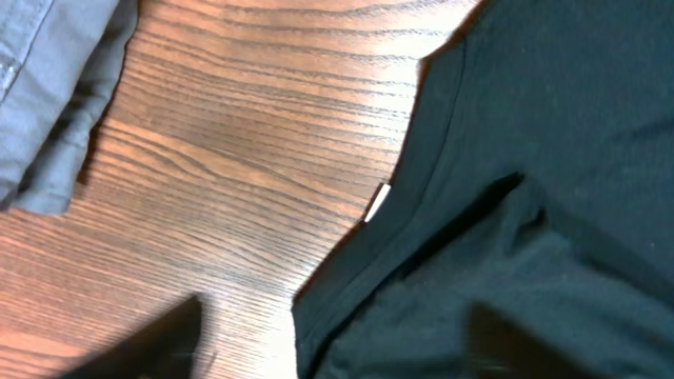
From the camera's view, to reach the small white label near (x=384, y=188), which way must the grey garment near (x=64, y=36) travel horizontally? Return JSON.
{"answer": "right"}
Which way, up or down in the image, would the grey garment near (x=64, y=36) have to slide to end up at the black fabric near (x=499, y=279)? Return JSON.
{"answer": "down"}
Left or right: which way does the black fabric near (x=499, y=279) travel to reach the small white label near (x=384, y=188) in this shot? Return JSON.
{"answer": "left"}
